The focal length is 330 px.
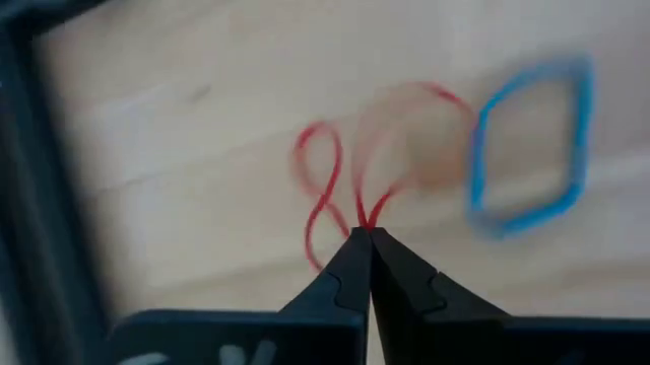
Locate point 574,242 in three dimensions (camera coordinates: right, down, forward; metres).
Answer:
(0.099, 0.023, 0.131)

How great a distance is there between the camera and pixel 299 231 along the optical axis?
0.157 metres

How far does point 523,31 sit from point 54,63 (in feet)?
0.780

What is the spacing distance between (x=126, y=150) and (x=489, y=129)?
7.09 inches

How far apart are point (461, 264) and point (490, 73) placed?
8.0 centimetres

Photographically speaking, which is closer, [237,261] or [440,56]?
[440,56]

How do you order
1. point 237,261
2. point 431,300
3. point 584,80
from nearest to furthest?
1. point 431,300
2. point 584,80
3. point 237,261

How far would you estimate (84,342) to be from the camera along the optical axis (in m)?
0.188

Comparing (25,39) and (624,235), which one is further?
(25,39)

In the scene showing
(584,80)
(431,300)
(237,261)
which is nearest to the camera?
(431,300)

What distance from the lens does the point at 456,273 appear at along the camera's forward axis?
0.471 ft

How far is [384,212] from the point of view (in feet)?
0.487

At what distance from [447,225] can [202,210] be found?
0.391ft

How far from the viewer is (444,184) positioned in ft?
0.462

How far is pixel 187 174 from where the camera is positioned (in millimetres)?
169

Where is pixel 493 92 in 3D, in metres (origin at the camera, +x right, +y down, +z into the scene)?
(0.067, -0.038, 0.132)

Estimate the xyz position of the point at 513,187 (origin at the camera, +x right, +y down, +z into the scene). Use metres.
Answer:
(0.076, 0.000, 0.134)

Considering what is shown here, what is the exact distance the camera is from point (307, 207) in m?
0.155

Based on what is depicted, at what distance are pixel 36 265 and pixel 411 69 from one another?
23.1 centimetres

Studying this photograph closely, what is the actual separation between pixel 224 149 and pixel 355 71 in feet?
0.240

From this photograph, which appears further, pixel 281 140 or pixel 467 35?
pixel 281 140

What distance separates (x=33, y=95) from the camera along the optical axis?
18.5 centimetres

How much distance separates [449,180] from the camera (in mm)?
140
